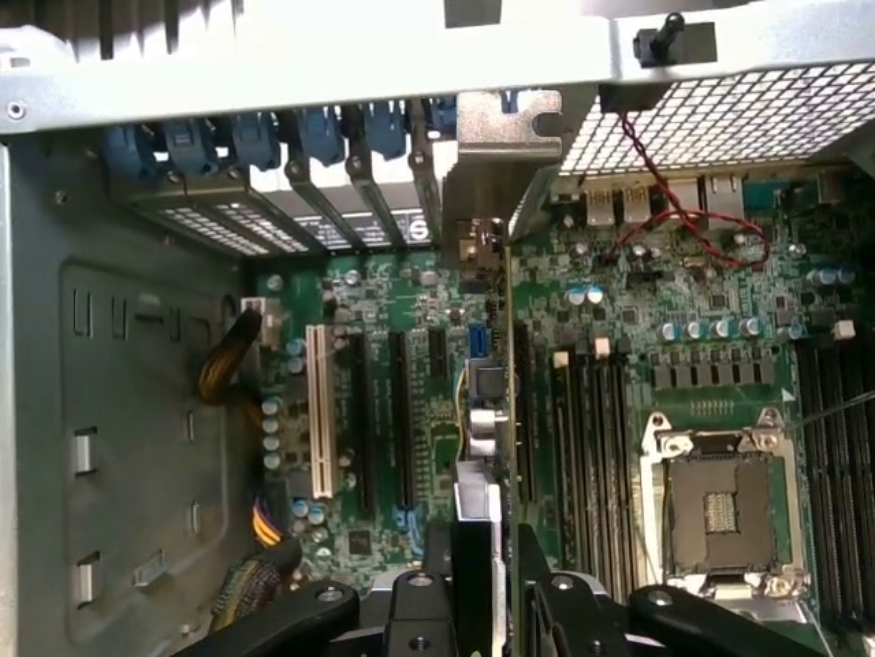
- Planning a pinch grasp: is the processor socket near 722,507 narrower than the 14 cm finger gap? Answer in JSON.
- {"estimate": true}
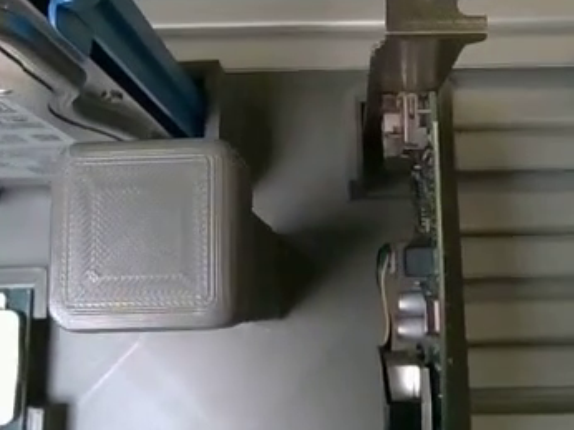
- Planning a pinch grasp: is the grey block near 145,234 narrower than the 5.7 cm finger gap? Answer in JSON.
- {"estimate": true}
